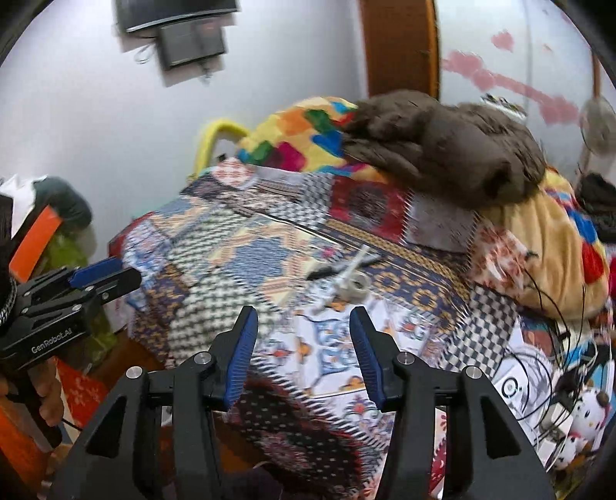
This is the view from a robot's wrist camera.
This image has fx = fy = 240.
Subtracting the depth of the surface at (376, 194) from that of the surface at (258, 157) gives 28 centimeters.
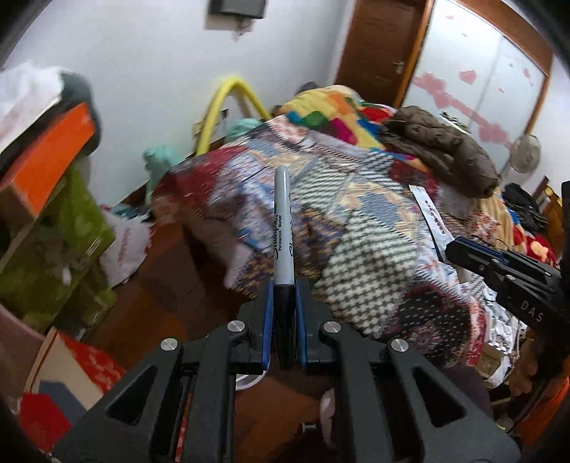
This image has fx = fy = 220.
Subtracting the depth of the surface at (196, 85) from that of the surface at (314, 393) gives -35 centimeters.
